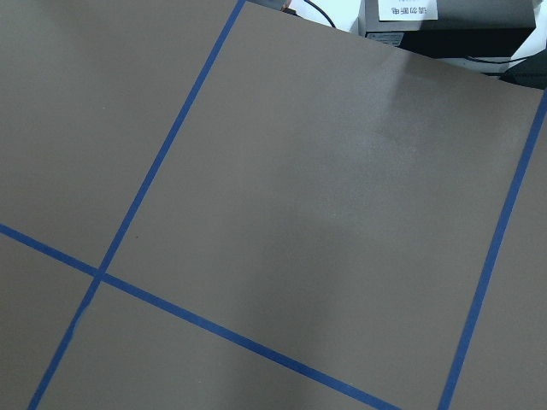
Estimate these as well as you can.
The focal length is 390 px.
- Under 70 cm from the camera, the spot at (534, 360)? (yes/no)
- Yes
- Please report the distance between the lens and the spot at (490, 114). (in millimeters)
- 477 mm
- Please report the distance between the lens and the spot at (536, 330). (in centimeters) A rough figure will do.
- 42 cm
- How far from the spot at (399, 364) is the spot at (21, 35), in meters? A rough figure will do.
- 0.65 m
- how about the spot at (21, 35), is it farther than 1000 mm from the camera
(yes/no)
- No
